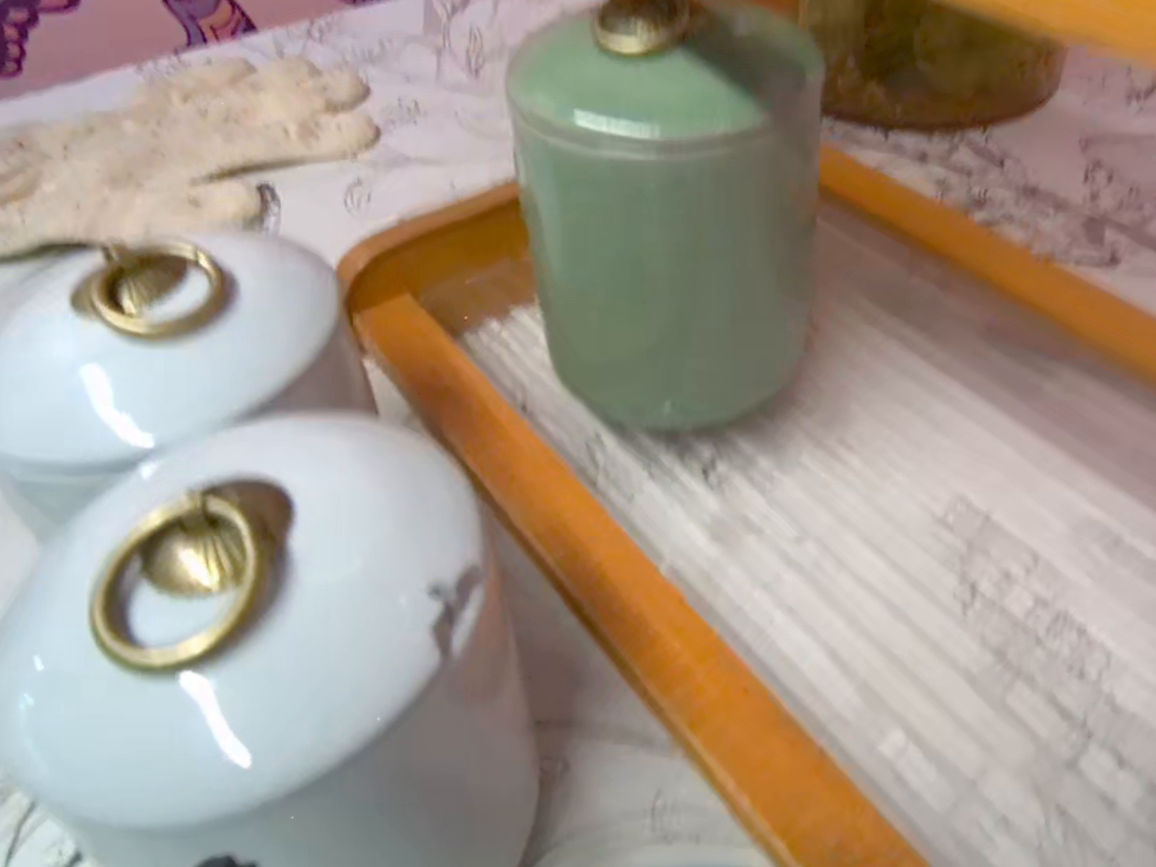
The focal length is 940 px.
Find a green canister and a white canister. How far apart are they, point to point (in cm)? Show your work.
Green canister: at (662, 93), depth ~ 21.3 cm
White canister: at (253, 689), depth ~ 12.9 cm
Offset across the image ~ 11.3 cm
Depth offset = 21.3 - 12.9 = 8.4 cm
Total distance = sqrt(offset across the image**2 + depth offset**2) = sqrt(11.3**2 + 8.4**2) = 14.1 cm
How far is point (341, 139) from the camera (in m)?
0.430
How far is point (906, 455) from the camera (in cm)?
27.4
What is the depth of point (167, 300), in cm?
18.6
